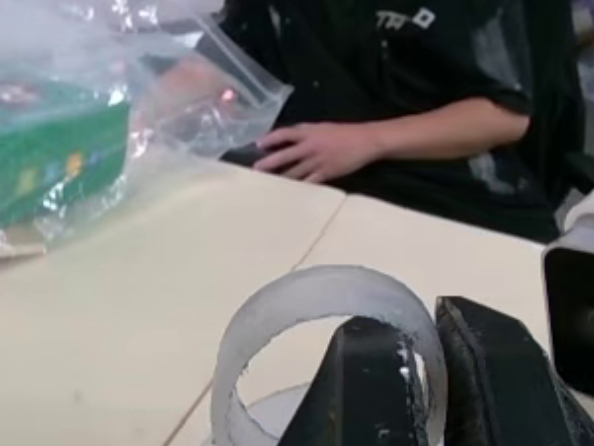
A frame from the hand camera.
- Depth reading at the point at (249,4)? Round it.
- approximately 117 cm
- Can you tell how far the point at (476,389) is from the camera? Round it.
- approximately 7 cm
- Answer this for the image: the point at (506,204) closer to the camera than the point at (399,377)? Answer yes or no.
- no
